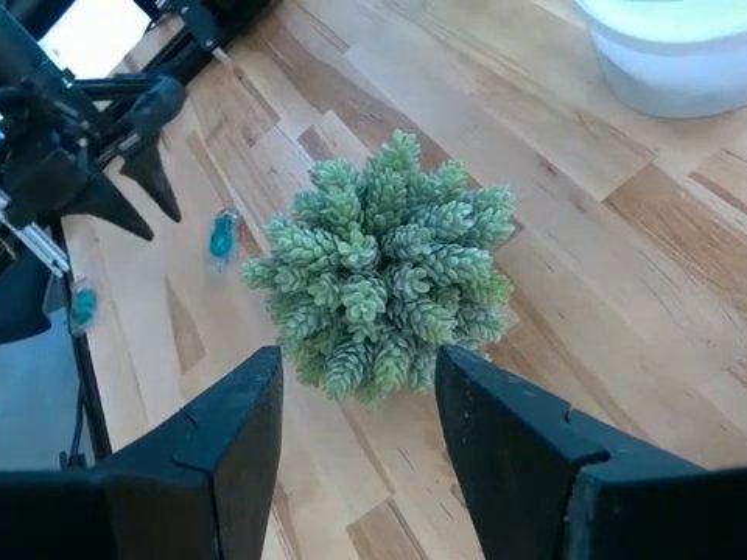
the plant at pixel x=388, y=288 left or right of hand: right
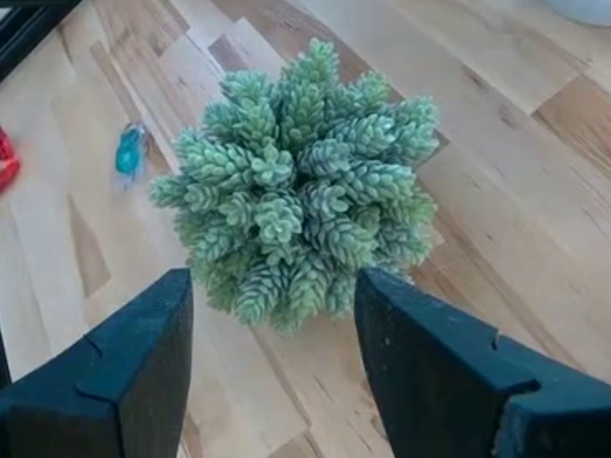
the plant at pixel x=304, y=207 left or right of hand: right
